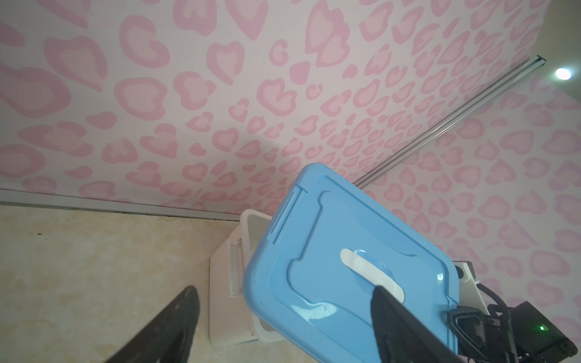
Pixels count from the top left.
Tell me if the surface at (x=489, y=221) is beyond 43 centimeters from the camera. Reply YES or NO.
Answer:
YES
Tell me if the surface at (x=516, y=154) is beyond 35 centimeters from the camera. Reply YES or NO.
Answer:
YES
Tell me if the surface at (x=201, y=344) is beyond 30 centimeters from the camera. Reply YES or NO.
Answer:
YES
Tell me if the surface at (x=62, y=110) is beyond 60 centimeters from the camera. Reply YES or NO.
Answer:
NO
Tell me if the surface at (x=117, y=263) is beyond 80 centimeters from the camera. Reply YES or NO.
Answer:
NO
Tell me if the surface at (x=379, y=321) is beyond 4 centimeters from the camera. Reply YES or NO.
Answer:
YES
